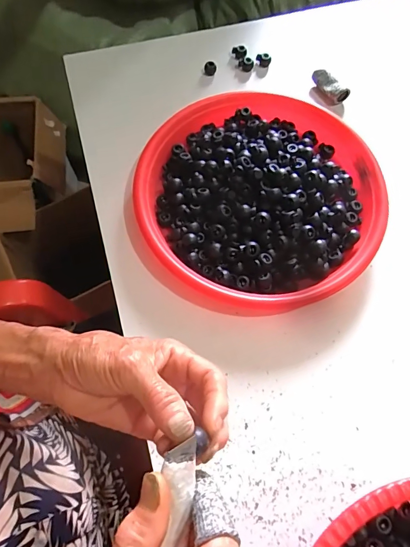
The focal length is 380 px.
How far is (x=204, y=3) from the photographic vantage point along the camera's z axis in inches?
30.17

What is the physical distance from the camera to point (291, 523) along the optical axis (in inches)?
11.98

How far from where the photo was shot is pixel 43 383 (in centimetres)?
26.4

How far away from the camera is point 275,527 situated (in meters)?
0.305

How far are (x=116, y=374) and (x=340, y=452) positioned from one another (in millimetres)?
216

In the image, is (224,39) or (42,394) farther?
(224,39)

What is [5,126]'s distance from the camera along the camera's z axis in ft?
2.707

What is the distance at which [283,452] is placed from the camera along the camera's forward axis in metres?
0.325

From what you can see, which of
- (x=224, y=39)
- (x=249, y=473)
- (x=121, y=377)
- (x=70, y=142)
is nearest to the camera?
(x=121, y=377)

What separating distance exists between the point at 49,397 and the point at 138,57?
439mm

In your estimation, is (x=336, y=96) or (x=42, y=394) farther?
(x=336, y=96)

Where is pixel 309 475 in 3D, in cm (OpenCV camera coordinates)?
(8.8, 17.1, 31.9)

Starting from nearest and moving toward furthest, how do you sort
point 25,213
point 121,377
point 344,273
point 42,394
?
point 121,377, point 42,394, point 344,273, point 25,213

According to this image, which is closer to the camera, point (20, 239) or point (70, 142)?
point (20, 239)

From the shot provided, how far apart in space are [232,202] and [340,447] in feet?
0.798

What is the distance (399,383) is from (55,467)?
12.25 inches

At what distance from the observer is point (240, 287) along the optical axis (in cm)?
35.5

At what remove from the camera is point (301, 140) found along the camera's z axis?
429 mm

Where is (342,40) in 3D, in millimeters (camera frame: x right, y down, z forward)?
(207, -351, 568)

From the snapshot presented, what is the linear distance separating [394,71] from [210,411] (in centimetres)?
62.2

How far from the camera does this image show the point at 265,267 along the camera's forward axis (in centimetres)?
35.7

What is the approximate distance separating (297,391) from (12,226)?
60.6 centimetres

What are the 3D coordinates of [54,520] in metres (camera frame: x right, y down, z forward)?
(-0.116, 0.191, 0.291)
